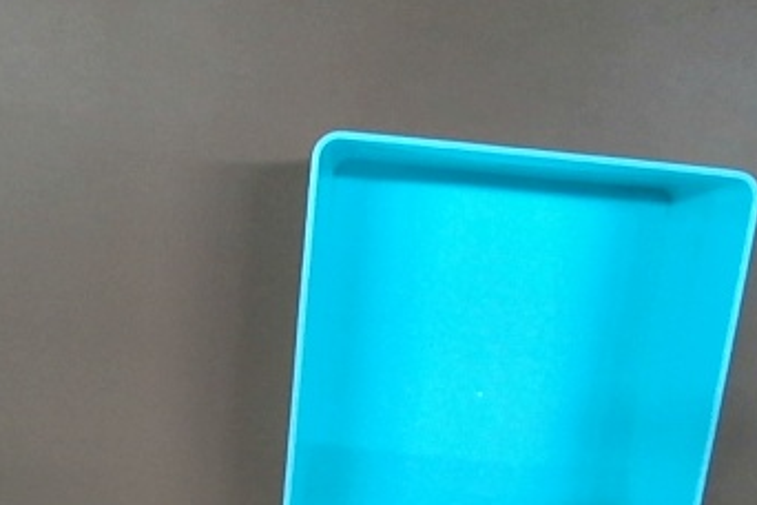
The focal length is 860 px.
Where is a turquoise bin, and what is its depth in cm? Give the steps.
Location: (516, 315)
Opposite edges: (293, 400), (712, 436)
Size in pixels = sqrt((712 - 293)^2 + (436 - 400)^2) = 421 px
Physical size ≈ 24.6 cm
Depth = focal length * physical size / size in pixels = 860 * 24.6 / 421 = 50.3 cm
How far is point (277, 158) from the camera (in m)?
0.52
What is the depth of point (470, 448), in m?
0.56
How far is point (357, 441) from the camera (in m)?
0.56
